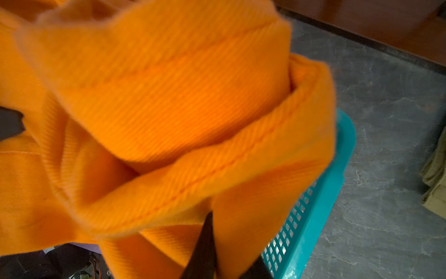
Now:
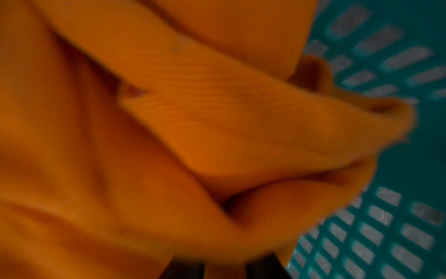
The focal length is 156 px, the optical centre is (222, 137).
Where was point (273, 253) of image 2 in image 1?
on the gripper
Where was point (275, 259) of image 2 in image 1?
on the gripper
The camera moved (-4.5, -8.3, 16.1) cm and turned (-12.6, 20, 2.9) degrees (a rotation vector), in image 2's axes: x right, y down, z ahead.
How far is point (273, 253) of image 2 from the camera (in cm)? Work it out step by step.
Match in image 1: it moves with the camera, so can't triangulate
Depth by eye: about 6.5 cm
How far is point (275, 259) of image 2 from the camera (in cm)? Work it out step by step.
Match in image 1: it moves with the camera, so can't triangulate
Depth by eye: about 6.2 cm
